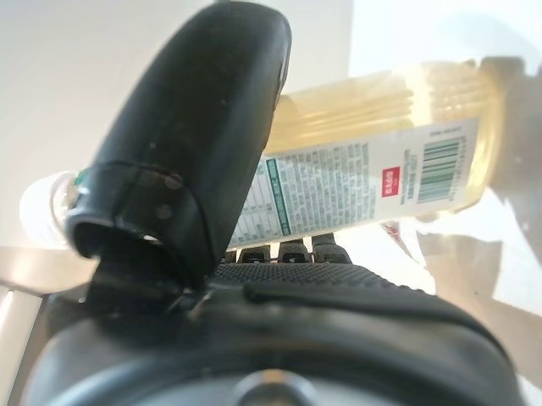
Find the distance between point [126, 266] and the camera. (Unit: cm)
5.6 cm
What's the camera depth reading for point [335, 69] in cm?
26.1 cm
What's the camera depth reading for point [168, 22] in cm?
22.3 cm
Is the separation between point [129, 222] and the camera under 2.1 cm?
Nope
How long would a straight line from point [126, 266] to point [168, 22] be in cm?
24.3 cm
